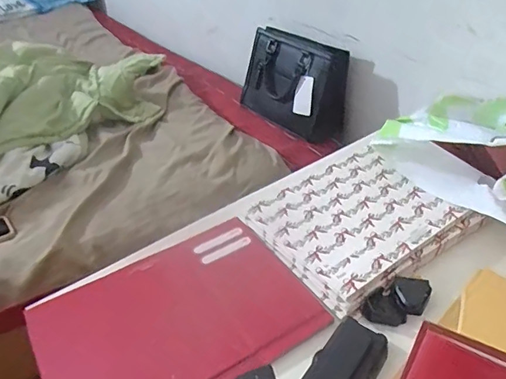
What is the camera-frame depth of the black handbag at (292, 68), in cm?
103.4
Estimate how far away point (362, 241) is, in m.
0.529
